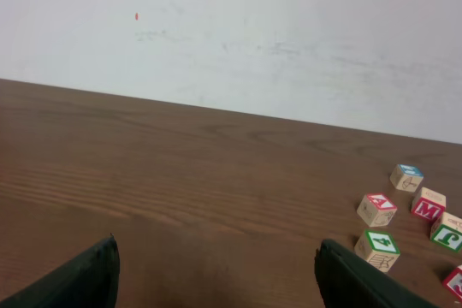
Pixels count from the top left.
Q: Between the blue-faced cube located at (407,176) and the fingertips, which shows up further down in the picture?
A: The fingertips are further down in the picture.
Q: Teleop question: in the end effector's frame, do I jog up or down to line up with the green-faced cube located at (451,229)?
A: Shift down.
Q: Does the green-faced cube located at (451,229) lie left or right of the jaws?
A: That's right.
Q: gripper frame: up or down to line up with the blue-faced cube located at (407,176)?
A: The gripper should go down.
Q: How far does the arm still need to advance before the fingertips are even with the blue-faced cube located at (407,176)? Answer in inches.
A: Still 11.5in.
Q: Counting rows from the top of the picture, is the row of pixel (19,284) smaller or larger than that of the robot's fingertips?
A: The row number is larger for pixel (19,284).
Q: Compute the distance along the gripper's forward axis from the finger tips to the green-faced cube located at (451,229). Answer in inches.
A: Roughly 7.3in.
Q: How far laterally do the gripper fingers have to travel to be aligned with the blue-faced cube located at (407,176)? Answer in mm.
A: It's 287mm to the right.
